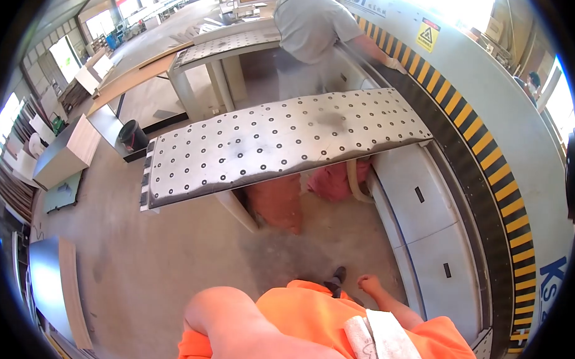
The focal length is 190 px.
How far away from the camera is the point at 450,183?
705mm

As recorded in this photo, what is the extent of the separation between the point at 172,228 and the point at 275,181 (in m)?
1.180

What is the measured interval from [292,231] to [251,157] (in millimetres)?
883

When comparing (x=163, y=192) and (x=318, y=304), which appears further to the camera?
(x=163, y=192)

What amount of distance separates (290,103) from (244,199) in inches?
28.19

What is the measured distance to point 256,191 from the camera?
1.066 m

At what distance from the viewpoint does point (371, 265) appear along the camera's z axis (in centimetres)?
134.2

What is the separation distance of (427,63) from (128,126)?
3.219 meters

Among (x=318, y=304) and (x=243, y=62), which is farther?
(x=243, y=62)

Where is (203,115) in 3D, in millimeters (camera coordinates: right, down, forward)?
(-1098, -823, 2228)

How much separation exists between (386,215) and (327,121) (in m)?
0.970

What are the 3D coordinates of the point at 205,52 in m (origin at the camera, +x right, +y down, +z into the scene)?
(-0.686, -1.053, 1.240)

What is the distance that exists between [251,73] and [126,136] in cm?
186.2

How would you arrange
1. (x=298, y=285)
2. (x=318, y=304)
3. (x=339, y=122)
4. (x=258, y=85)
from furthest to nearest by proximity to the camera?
(x=258, y=85) → (x=339, y=122) → (x=298, y=285) → (x=318, y=304)

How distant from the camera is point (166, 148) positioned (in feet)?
2.522

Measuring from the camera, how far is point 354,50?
1.180 metres

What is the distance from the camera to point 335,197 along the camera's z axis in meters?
1.566

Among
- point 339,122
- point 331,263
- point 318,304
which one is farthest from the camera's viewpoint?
point 331,263

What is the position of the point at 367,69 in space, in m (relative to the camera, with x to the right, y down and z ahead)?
(0.584, -0.795, 1.141)

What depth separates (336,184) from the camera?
1.394m

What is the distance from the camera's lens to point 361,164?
1.226 metres

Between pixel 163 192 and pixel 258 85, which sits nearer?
pixel 163 192

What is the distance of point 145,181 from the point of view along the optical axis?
2.316ft
